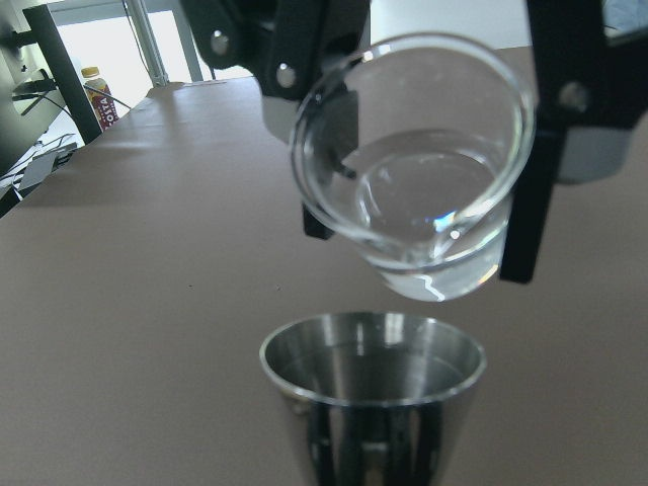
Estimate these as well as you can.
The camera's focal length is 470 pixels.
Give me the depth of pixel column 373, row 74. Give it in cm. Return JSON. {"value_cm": 12.9}
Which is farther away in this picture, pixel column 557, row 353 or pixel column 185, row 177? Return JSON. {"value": "pixel column 185, row 177"}
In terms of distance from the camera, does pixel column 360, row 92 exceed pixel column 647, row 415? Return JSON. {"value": false}
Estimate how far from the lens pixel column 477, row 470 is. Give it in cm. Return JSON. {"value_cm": 29.3}
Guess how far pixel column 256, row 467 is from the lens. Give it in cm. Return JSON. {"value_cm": 31.4}
